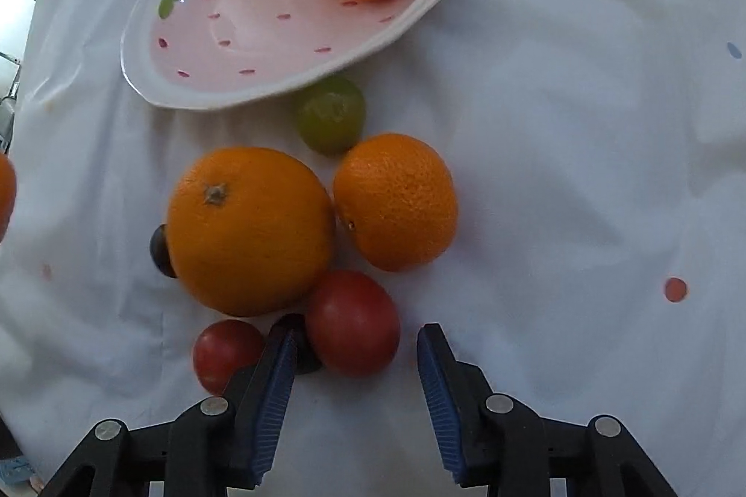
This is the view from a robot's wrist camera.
Express the location of the mandarin relative to the camera as a 3D vector in centimeters, with the axes being x right, y up, z forward. [1.1, 1.2, 10.7]
